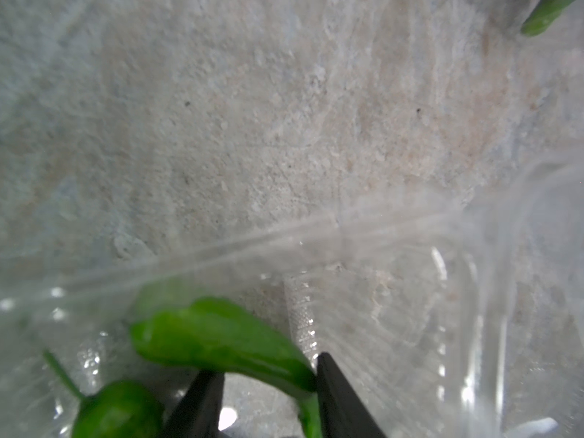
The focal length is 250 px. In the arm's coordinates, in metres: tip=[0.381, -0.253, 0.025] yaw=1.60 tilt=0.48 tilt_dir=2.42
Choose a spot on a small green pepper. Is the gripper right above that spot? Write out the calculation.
Small green pepper: pixel (123, 411)
Going straight down, the gripper lands at: (270, 361)
Gap right in the image: about -0.050 m
Gap up in the image: about -0.002 m
Image right, in the arm's axes = (cos(yaw), sin(yaw)) = (cos(1.60), sin(1.60)) = (-0.029, 1.000)
Image up, in the arm's axes = (-sin(yaw), cos(yaw)) = (-1.000, -0.029)
Move = gap right * image right + gap up * image up = -0.050 * (-0.029, 1.000) + (-0.002) * (-1.000, -0.029) = (0.003, -0.050) m
Goal = tip + move = (0.381, -0.253) + (0.003, -0.050) = (0.384, -0.303) m
Length of the move = sqrt(0.003^2 + (-0.050)^2) = 0.050 m
Lined up (within 0.02 m)? 0.050 >= 0.02, so no
